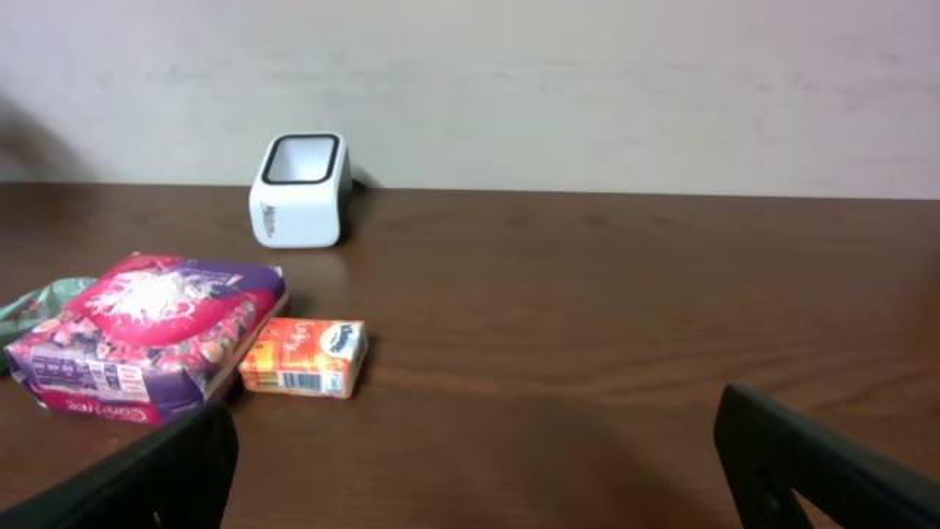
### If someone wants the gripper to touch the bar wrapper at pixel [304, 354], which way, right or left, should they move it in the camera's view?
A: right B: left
B

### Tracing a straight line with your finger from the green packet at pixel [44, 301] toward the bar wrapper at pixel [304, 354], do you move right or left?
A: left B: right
B

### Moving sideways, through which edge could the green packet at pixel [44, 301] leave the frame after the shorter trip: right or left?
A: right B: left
B

